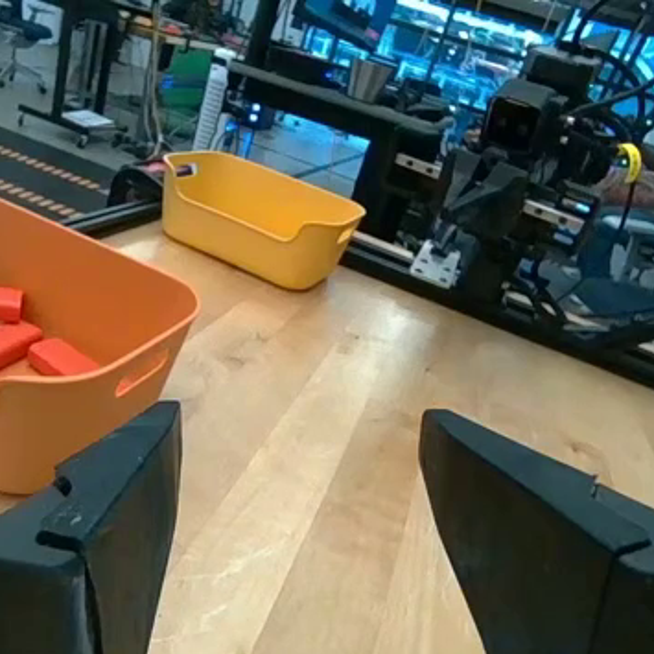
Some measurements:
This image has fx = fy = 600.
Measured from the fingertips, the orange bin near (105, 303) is 0.285 m away.
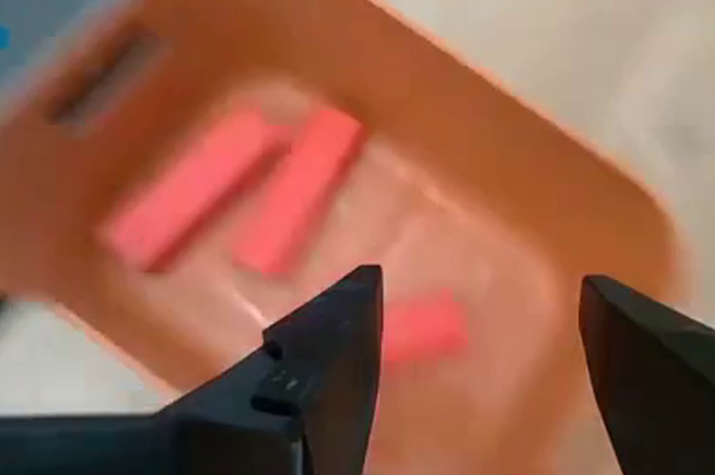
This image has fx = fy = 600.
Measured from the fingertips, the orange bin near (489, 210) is 0.155 m away.
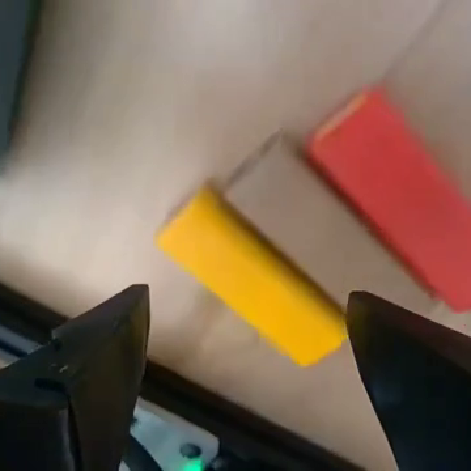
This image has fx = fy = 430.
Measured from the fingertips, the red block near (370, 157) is 0.055 m away.
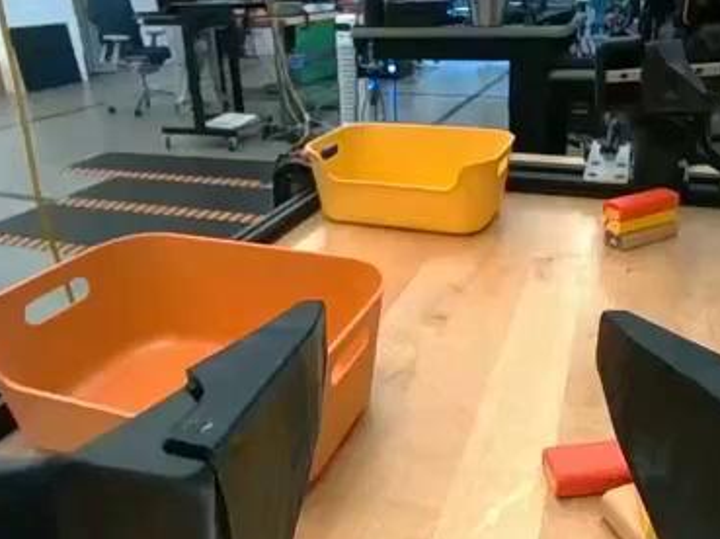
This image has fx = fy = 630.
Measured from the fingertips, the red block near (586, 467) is 0.238 m away.
